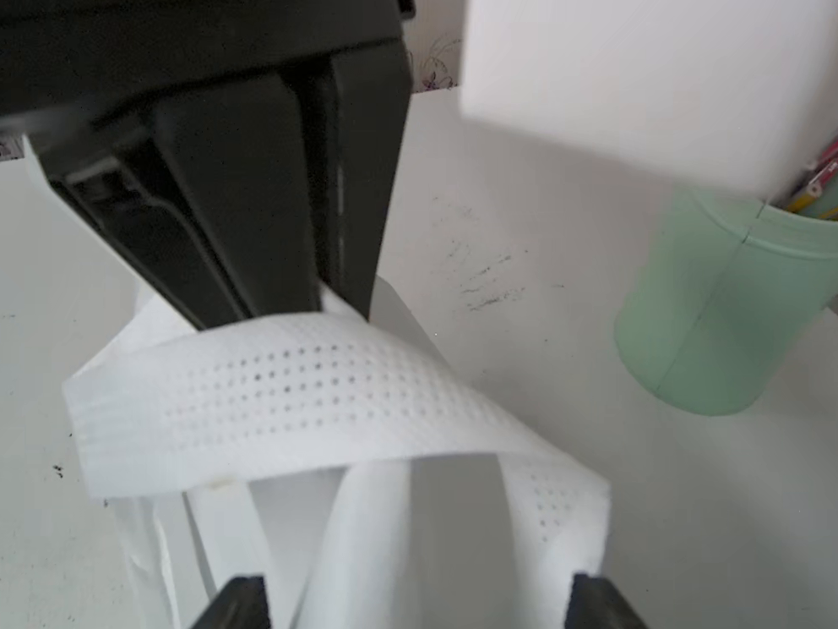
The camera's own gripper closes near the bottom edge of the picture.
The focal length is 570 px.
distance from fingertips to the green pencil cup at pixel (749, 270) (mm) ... 279
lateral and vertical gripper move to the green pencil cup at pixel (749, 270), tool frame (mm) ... 178 to the right, then 41 down
